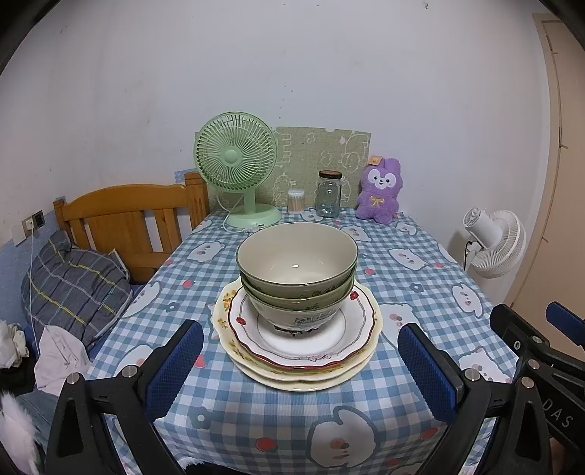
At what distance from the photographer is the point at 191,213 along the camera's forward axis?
79.0 centimetres

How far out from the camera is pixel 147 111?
65.5 centimetres

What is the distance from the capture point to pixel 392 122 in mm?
683

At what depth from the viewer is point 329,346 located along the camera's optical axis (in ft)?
0.81

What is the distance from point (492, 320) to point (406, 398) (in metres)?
0.17

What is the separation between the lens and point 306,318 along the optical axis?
215 millimetres

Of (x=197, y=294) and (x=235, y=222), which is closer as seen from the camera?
(x=197, y=294)

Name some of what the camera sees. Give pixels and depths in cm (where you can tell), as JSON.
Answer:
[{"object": "purple plush", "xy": [381, 190], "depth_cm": 67.9}, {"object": "glass jar", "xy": [329, 194]}, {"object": "cotton-swab pot", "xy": [296, 199], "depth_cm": 73.3}, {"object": "white fan", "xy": [494, 243], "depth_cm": 62.7}, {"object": "green fan", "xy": [238, 171], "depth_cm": 55.4}, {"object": "checked tablecloth", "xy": [411, 270], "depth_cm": 45.7}]

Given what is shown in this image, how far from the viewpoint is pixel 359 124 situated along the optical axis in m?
0.69

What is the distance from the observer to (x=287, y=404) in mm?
211

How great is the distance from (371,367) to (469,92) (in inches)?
39.84

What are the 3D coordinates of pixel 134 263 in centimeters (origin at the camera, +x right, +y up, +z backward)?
(-73.2, -10.4, -89.8)

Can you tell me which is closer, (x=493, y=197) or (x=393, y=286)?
(x=393, y=286)

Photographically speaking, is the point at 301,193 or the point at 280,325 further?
the point at 301,193

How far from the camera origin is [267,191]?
2.626 ft

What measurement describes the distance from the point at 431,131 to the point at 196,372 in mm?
947

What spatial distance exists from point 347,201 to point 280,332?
63.1 cm

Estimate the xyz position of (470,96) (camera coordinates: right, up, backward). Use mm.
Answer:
(690, 580, -595)
